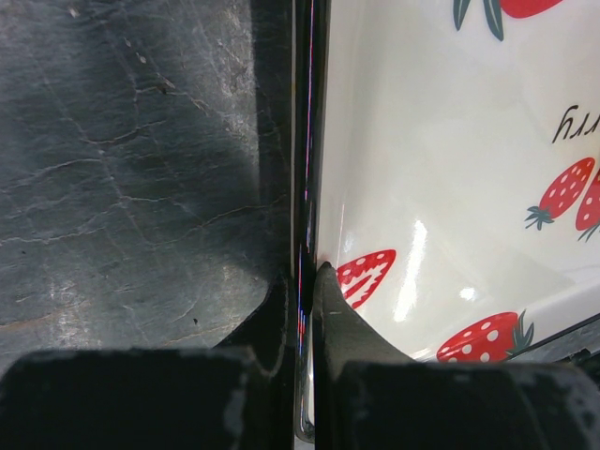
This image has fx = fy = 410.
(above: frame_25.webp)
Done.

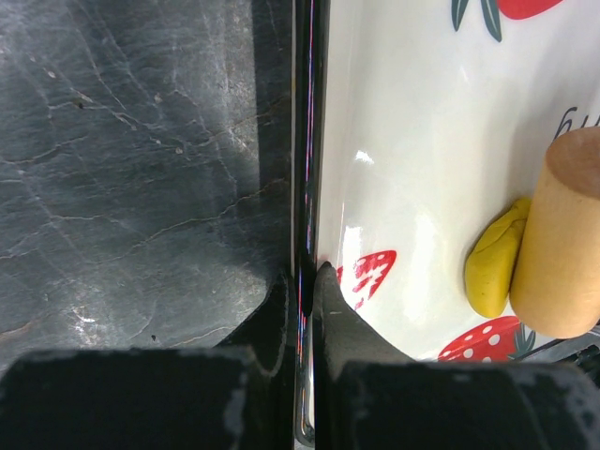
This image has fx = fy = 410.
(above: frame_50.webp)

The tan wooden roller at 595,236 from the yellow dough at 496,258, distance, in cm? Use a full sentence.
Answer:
Taking depth into account, the tan wooden roller at 595,236 and the yellow dough at 496,258 are 4.6 centimeters apart.
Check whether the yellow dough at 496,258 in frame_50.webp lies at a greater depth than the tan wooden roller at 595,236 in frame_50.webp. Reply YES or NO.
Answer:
YES
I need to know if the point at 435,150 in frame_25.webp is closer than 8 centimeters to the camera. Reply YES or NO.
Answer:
NO
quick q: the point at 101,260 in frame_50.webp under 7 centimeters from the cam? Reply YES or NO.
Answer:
NO
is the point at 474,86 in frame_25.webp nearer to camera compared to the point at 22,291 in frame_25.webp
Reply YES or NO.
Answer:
NO
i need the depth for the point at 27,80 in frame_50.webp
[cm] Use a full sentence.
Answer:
From the lens, the point at 27,80 in frame_50.webp is about 8.8 centimeters away.
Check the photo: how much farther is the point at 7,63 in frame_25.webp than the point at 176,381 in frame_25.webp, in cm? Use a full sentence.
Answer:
From the viewpoint, the point at 7,63 in frame_25.webp is farther than the point at 176,381 in frame_25.webp by approximately 5.1 centimeters.
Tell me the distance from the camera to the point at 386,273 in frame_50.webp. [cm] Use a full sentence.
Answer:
The distance from the camera to the point at 386,273 in frame_50.webp is 17.2 centimeters.
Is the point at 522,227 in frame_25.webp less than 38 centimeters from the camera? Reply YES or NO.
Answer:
YES
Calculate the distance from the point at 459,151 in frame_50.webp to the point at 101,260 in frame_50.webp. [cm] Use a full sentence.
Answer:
The point at 101,260 in frame_50.webp lies at a distance from the point at 459,151 in frame_50.webp of about 12.7 centimeters.
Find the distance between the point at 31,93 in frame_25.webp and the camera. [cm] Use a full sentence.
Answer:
The point at 31,93 in frame_25.webp has a depth from the camera of 8.8 centimeters.
